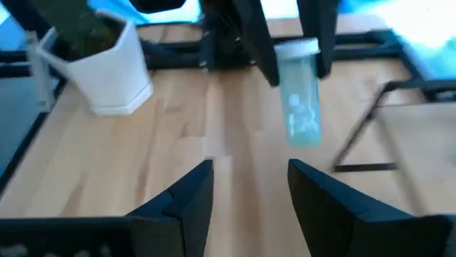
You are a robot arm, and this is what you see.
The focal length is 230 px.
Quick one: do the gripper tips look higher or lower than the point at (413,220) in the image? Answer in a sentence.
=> The gripper tips are higher in the image.
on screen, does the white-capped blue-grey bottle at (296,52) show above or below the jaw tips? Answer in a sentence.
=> The white-capped blue-grey bottle at (296,52) appears above the jaw tips in the picture.
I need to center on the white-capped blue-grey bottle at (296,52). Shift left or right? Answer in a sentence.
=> Compared with the jaws, the white-capped blue-grey bottle at (296,52) is off to the right.
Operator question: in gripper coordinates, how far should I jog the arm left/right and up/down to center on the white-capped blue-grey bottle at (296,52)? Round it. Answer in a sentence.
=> The sideways and vertical offset from the gripper's axis to the white-capped blue-grey bottle at (296,52) is 0.02 metres to the right and 0.05 metres up.
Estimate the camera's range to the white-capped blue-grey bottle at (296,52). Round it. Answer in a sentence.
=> In camera coordinates, the white-capped blue-grey bottle at (296,52) has a depth of 0.11 metres.
